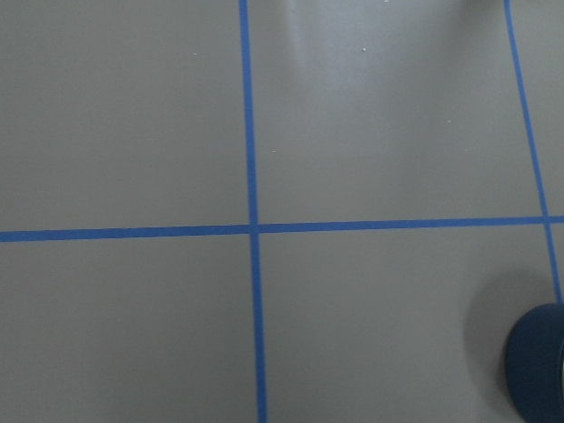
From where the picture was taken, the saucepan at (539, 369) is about 46 cm away.
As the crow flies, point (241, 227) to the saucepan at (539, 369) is 36 cm.
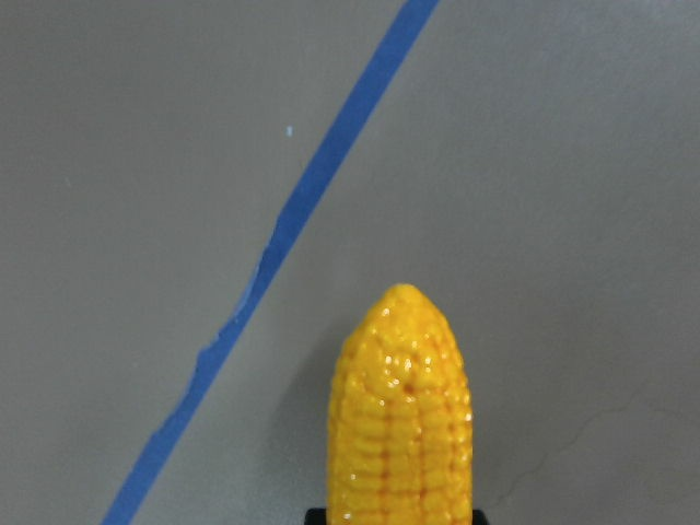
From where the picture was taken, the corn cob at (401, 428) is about 13 cm away.
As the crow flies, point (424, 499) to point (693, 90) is 16 cm.
